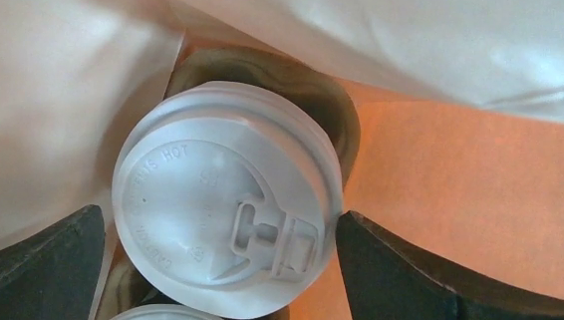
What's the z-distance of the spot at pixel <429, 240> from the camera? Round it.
15 cm.
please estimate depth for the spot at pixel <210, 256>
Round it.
14 cm.
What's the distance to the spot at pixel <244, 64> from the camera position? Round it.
17 cm.
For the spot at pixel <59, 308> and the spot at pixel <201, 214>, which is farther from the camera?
The spot at pixel <201, 214>.
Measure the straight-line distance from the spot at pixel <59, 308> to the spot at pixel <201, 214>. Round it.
5 cm.
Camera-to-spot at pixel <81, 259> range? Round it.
12 cm.
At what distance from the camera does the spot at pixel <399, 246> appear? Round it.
11 cm.
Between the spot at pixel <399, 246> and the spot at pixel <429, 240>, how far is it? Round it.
5 cm.
